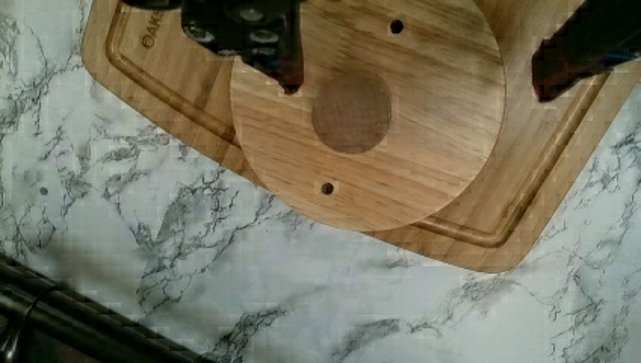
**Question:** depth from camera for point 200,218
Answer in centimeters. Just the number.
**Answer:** 32

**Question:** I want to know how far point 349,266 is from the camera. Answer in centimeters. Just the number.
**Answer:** 31

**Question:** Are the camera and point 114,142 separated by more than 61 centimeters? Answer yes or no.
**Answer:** No

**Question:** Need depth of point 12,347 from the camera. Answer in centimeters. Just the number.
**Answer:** 26

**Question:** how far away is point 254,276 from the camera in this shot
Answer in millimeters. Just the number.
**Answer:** 322

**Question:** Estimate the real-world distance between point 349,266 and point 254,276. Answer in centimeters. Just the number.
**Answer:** 7

